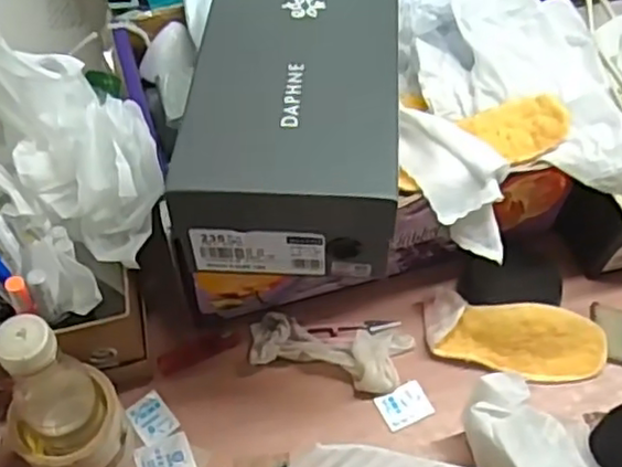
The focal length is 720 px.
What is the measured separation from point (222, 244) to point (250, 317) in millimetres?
190

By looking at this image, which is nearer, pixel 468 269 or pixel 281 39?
pixel 281 39

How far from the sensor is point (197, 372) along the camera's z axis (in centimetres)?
67.7

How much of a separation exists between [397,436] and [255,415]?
0.130m

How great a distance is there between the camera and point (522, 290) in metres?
0.708

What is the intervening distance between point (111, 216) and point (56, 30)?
0.299 meters

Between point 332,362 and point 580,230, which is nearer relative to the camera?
point 332,362

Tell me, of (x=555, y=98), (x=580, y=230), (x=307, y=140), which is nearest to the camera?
(x=307, y=140)

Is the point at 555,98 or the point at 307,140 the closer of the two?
the point at 307,140

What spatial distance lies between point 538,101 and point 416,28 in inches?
5.53

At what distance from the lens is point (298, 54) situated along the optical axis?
1.919 feet

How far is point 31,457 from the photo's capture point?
0.548m

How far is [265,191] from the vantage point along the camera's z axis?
507 millimetres

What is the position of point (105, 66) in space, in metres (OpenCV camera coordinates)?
(-0.210, -0.170, 0.739)

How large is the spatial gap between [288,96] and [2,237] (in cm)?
27.0

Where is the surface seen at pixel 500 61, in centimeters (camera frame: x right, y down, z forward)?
(17.2, -15.7, 68.5)

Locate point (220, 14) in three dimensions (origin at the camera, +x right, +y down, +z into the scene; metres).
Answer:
(-0.077, -0.183, 0.618)

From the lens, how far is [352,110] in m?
0.541

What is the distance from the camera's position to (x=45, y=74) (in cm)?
58.9

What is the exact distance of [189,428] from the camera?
0.641 m

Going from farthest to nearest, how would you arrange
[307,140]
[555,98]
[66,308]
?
[555,98] → [66,308] → [307,140]

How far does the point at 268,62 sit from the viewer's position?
578 mm

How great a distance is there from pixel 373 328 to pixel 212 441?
0.615ft
